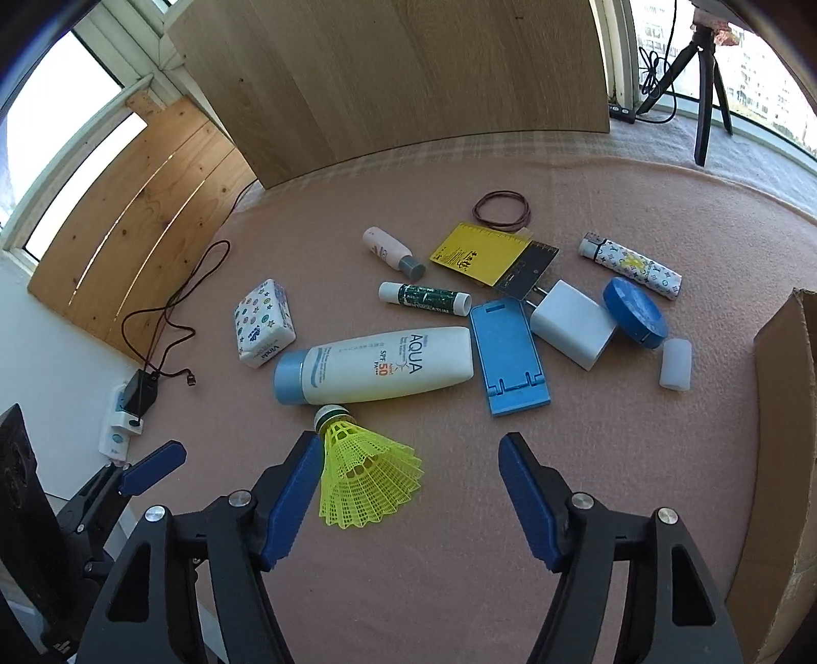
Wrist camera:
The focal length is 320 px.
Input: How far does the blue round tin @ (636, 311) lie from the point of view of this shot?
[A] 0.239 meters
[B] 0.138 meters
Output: B
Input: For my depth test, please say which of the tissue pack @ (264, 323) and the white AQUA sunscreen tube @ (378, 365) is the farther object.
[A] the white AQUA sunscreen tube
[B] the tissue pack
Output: B
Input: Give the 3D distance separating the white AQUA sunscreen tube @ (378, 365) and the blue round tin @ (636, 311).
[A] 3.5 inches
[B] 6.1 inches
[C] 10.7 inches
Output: B
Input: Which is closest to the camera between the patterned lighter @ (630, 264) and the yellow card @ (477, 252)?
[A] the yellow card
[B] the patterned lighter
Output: B
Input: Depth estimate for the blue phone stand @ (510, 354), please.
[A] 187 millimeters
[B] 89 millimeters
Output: A
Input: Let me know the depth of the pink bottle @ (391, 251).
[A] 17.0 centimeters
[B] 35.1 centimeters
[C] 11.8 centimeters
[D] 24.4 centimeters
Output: D
